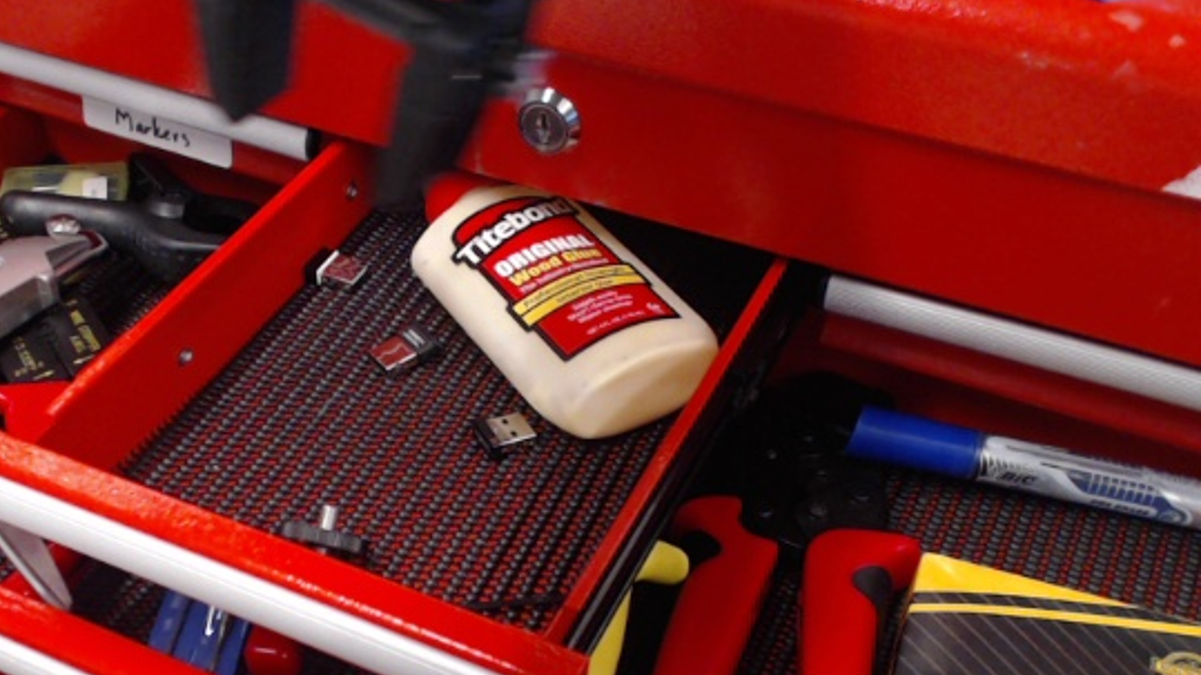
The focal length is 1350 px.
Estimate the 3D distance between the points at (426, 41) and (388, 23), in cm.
1.9
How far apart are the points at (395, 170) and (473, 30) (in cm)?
4.0
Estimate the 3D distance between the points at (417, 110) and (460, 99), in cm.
1.0
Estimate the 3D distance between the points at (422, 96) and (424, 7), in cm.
2.1
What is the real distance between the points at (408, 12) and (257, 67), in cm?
5.7
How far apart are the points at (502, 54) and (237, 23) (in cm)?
7.1
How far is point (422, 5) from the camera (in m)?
0.305
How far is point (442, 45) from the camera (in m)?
0.292
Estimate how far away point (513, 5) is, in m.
0.291
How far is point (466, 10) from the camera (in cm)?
29.4
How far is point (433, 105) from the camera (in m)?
0.302
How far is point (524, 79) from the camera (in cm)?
29.9
